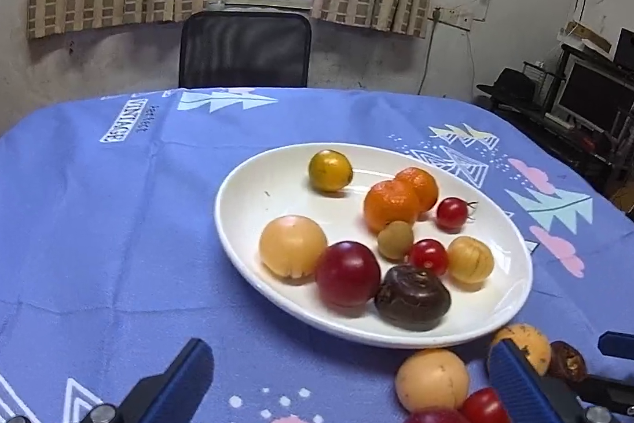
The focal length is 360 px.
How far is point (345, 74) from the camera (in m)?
1.37
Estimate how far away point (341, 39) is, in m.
1.27
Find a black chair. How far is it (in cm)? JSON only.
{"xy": [246, 48], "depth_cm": 98.3}
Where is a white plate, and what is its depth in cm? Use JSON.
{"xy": [257, 196], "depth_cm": 29.8}
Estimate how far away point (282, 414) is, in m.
0.17
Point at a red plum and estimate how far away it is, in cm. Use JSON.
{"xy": [348, 273], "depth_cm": 20.4}
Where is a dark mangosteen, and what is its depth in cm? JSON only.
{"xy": [412, 298], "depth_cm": 20.8}
